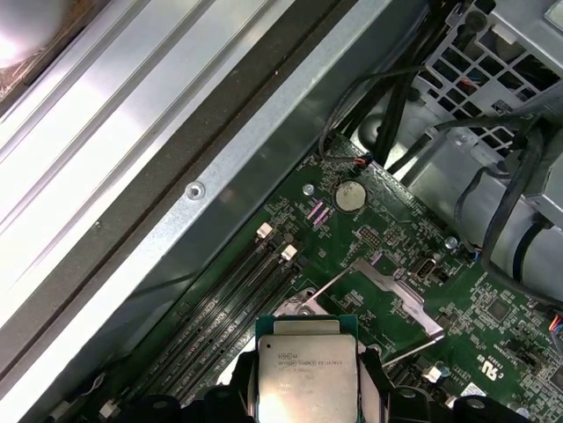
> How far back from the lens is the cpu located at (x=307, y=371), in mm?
Approx. 148 mm.
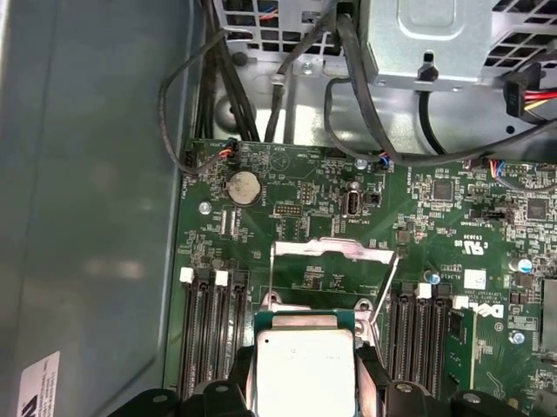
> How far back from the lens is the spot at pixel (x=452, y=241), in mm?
Approx. 210 mm.
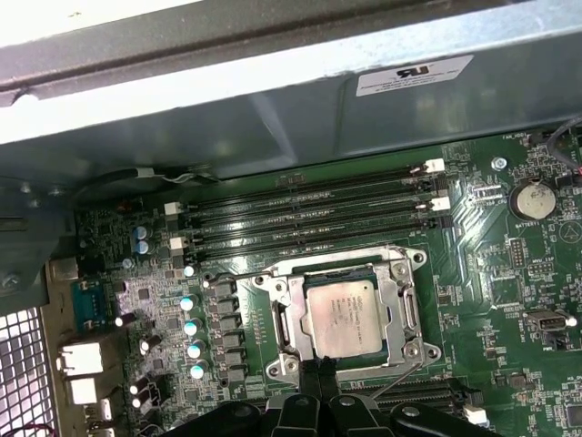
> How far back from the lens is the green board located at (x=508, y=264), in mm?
Approx. 202 mm.
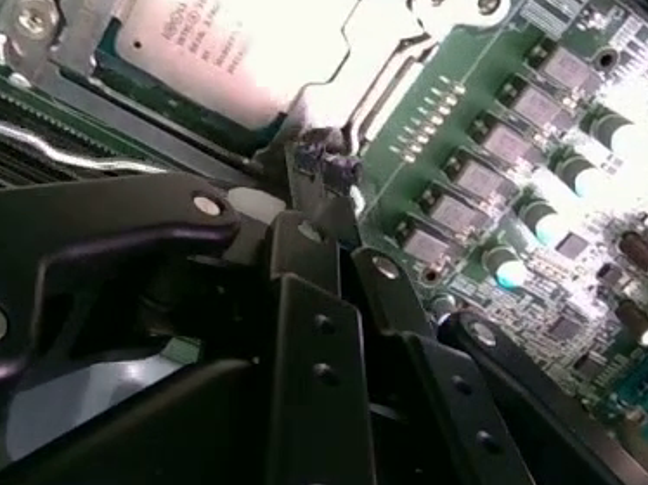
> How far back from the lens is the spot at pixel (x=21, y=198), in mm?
Approx. 90 mm.
